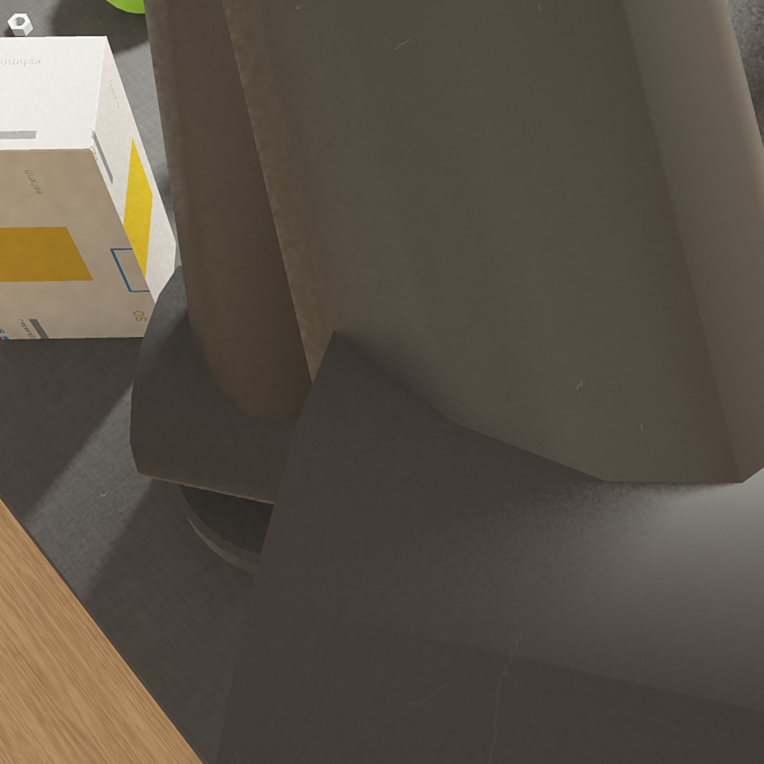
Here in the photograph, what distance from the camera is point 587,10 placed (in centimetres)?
13.1

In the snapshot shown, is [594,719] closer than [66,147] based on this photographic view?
Yes

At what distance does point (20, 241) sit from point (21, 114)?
75 millimetres

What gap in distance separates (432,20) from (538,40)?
0.047 feet

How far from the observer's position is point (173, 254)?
23.37 inches

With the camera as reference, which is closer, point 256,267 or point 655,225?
point 655,225

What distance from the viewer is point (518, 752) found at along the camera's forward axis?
4.64 inches

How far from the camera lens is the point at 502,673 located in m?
0.118

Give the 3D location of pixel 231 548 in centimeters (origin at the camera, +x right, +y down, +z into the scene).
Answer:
(-7.4, 8.3, 49.2)

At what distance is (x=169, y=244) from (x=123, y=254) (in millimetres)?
92

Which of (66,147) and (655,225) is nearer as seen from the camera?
(655,225)

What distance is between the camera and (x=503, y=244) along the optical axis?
0.130 meters

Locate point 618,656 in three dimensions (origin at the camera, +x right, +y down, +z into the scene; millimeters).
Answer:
(28, 33, 118)

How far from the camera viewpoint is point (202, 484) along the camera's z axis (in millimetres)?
444

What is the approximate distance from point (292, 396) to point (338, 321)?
257mm

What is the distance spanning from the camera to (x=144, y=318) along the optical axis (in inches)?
21.90

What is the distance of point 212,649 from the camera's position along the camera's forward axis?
0.504 meters
